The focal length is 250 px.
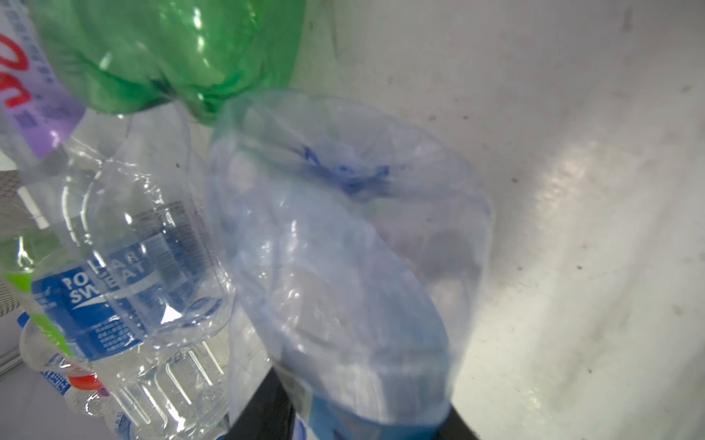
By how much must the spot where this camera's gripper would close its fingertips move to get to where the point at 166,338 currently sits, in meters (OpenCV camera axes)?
(-0.098, 0.013, 0.041)

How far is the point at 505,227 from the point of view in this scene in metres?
0.083

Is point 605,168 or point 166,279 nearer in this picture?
point 605,168

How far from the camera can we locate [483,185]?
0.080 m

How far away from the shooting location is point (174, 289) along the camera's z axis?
0.428 feet

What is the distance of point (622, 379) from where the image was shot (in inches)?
3.46

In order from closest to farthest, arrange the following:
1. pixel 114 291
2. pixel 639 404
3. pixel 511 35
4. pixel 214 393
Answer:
pixel 511 35, pixel 639 404, pixel 114 291, pixel 214 393

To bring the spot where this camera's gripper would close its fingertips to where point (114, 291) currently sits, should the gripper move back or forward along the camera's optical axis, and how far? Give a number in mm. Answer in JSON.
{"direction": "forward", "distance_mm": 24}

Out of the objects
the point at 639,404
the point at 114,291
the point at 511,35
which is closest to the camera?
the point at 511,35

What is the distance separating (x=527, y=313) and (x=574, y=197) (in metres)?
0.044

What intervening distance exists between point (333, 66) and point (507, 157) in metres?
0.061

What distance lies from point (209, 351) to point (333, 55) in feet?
0.552

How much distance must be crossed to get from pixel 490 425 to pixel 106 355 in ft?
0.647

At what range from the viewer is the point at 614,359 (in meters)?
0.086

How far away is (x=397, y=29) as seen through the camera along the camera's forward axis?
71 mm

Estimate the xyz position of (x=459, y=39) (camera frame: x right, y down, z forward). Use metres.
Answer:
(0.030, -0.044, 0.067)

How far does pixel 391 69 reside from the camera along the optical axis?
7.6 centimetres

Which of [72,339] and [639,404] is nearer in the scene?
[639,404]

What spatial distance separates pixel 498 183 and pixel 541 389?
8.8 centimetres

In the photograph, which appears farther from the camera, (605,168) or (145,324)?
(145,324)

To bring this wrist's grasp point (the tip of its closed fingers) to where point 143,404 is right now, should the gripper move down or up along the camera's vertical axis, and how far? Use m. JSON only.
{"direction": "down", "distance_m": 0.051}

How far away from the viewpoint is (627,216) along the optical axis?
0.069m

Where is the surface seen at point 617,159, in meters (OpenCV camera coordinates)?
(0.070, -0.013, 0.065)

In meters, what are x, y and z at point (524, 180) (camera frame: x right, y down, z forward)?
(0.053, -0.009, 0.075)

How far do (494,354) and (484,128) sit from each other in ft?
0.292

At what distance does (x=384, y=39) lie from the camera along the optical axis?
2.89 inches

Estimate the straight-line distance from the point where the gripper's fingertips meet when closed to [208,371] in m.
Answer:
0.112
